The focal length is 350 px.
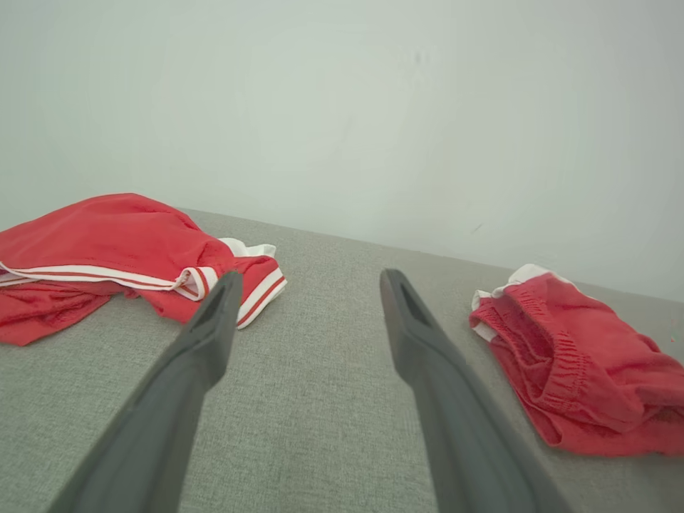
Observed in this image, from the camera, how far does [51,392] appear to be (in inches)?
7.36

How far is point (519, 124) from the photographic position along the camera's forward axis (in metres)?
0.579

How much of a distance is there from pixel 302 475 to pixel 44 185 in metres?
0.727

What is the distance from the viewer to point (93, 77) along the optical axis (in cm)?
52.1

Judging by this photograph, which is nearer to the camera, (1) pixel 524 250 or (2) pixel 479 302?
(2) pixel 479 302

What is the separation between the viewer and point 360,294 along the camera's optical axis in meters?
0.341

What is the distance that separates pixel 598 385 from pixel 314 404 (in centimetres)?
18.2

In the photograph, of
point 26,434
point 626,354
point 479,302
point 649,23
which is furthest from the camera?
point 649,23

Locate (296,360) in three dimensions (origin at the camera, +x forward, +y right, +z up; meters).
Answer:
(0.249, -0.033, -0.077)

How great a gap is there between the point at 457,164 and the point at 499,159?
0.226 ft

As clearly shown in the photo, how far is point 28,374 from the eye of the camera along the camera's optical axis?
7.62 inches

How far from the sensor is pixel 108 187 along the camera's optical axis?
0.595 metres

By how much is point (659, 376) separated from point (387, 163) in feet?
1.480

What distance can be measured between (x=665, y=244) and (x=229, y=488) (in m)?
0.840

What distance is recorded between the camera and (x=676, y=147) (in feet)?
1.959

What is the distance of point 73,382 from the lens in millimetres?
196

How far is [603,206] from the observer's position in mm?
638

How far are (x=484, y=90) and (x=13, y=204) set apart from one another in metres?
0.886

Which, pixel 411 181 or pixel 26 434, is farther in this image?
pixel 411 181

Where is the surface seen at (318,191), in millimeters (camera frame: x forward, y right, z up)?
(612, -42, 116)

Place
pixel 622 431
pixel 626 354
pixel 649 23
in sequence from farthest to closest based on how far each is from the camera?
pixel 649 23 > pixel 626 354 > pixel 622 431

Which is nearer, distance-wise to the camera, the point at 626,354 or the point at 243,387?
the point at 243,387

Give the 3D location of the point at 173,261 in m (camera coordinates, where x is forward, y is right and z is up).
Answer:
(0.265, -0.136, -0.003)
